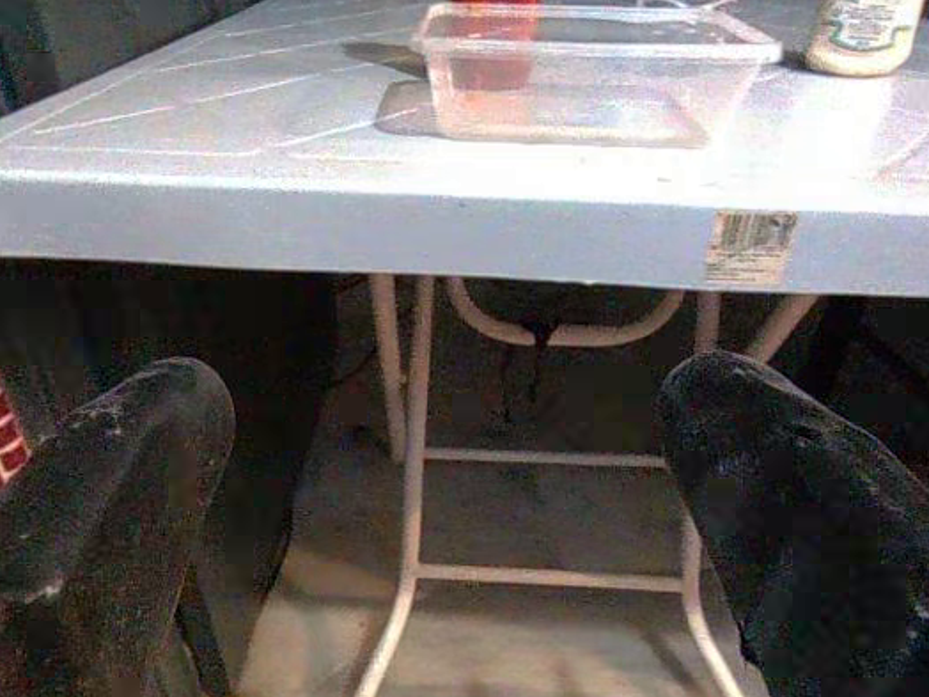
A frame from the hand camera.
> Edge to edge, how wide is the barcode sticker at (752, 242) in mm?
approximately 31 mm
